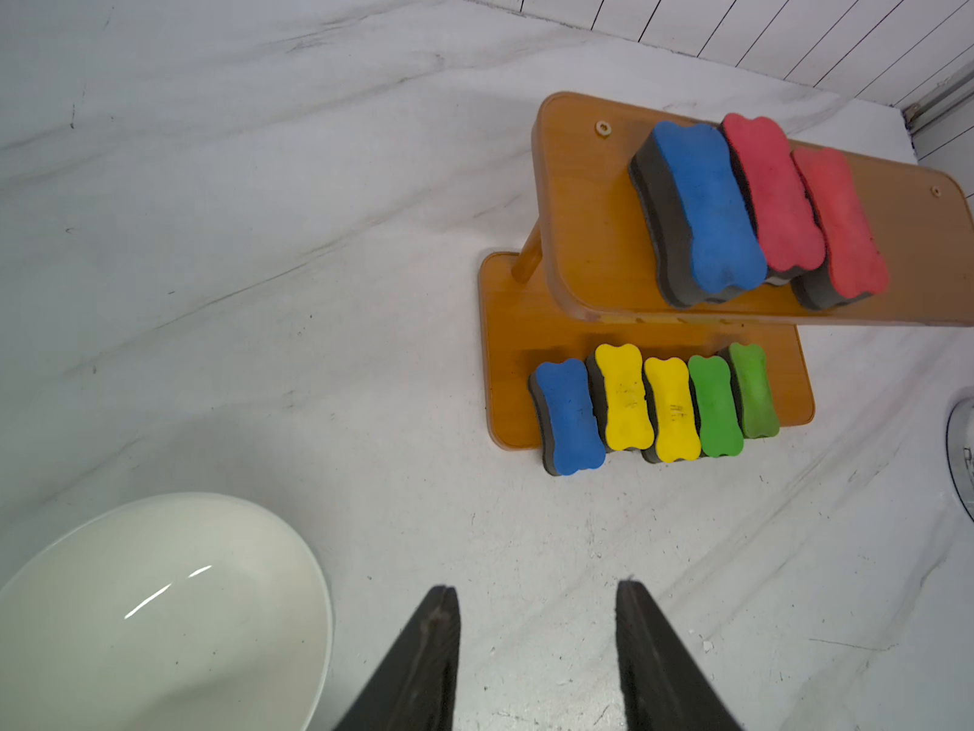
Where does the blue eraser at (573, 445) sit laterally compared with the fingertips? Report lengths in millimetres.
Answer:
The TCP must translate sideways to align with the blue eraser at (573, 445), by 30 millimeters right.
What's the spacing between the jaw tips and the white bowl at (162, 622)? Report lengths in millimetres.
Answer:
Right now, the white bowl is 224 millimeters from the gripper tips.
What is the red eraser at (792, 242)'s position relative to the fingertips, in the tool frame? Report lengths in millimetres.
Answer:
The move that takes the tool tip to the red eraser at (792, 242), in its own frame, is 112 millimeters right, 54 millimeters up and 114 millimeters forward.
